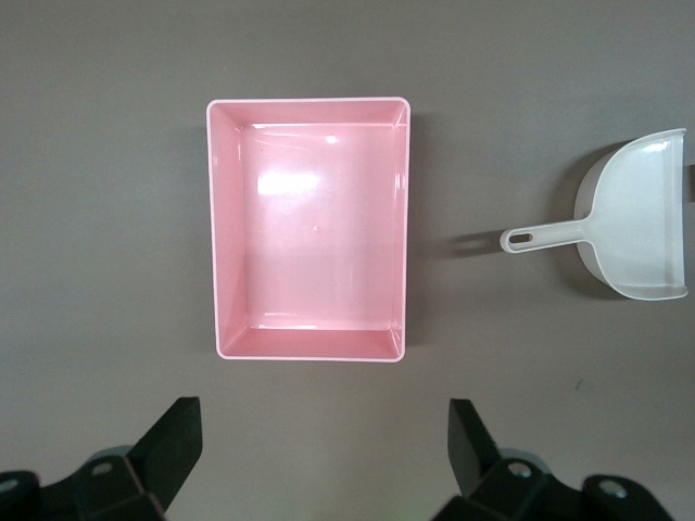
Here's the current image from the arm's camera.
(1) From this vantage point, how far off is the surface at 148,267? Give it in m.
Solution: 0.627 m
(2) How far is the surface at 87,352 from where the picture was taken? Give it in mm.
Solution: 646 mm
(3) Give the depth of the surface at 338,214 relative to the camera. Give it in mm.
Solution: 609 mm
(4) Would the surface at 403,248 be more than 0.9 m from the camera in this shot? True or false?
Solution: False
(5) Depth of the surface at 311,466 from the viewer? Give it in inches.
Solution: 26.0 in
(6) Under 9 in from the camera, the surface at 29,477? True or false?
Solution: True
